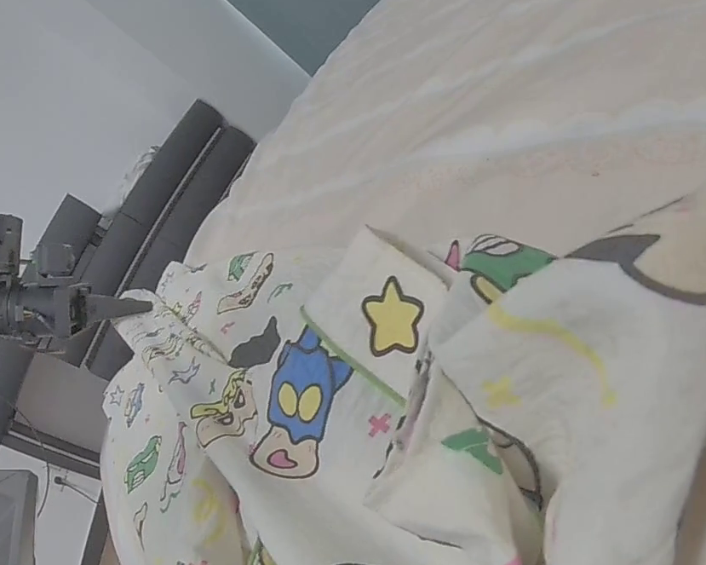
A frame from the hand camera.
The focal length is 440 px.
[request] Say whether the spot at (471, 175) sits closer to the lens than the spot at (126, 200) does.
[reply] Yep.
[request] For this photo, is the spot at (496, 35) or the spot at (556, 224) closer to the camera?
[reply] The spot at (556, 224).
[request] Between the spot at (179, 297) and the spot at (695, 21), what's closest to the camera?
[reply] The spot at (695, 21).
